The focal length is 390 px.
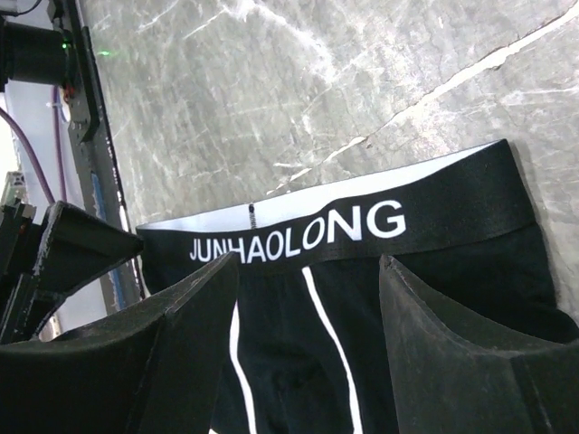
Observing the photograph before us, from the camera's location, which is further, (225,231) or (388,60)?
(225,231)

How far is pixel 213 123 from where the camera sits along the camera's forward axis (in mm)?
284

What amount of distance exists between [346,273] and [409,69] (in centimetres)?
9.6

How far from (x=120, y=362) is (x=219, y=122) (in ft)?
0.76

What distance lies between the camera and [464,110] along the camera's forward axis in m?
0.15

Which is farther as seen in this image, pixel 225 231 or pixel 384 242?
pixel 225 231

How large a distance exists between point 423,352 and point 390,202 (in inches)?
3.84

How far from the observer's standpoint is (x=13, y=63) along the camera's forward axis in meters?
0.45

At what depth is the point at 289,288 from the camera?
0.22m

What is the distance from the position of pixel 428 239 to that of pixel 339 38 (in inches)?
4.21

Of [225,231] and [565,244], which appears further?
[225,231]

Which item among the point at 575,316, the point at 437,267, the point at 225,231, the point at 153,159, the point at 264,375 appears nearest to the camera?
the point at 575,316

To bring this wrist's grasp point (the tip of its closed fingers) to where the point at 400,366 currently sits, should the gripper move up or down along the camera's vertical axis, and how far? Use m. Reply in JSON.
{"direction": "down", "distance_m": 0.022}

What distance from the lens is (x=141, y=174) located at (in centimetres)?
39.0

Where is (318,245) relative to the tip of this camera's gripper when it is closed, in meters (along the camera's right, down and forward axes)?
(0.009, -0.004, 0.049)

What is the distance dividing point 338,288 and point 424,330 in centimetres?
11.0

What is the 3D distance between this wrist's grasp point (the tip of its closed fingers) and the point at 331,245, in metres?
0.04

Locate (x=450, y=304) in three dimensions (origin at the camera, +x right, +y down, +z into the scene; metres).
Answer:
(0.039, 0.021, 0.092)

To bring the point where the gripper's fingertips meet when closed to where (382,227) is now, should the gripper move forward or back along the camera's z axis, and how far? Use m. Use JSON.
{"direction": "forward", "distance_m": 0.022}

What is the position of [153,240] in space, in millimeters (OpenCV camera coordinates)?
(-115, 20, 344)

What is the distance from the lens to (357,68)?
0.600 feet

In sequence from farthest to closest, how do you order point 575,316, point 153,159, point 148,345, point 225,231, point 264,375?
1. point 153,159
2. point 225,231
3. point 264,375
4. point 575,316
5. point 148,345

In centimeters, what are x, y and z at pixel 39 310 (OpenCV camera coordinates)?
(-15.8, 5.9, 26.1)

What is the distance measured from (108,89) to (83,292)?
29.9 centimetres

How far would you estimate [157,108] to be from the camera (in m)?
0.35

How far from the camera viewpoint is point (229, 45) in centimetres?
26.0

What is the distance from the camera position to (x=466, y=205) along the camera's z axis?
0.14m
